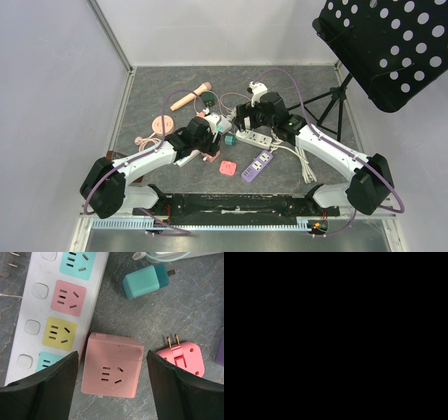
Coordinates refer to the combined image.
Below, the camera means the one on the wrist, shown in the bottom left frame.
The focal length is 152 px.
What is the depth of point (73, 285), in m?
0.168
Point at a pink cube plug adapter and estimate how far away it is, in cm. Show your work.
Position in the image: (112, 364)
Edges: (85, 361), (140, 370)
Size in the image = √((140 − 85)² + (370 − 361)²) = 56 px
True size ≈ 5.8 cm
Distance from the camera = focal length × true size ÷ size in the image = 152 × 5.8 ÷ 56 = 15.7 cm
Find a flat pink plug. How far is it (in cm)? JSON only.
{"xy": [182, 357], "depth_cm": 21.1}
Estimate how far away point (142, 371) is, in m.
0.224
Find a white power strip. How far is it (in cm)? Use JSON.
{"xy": [58, 304], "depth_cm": 17.0}
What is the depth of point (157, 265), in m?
0.164
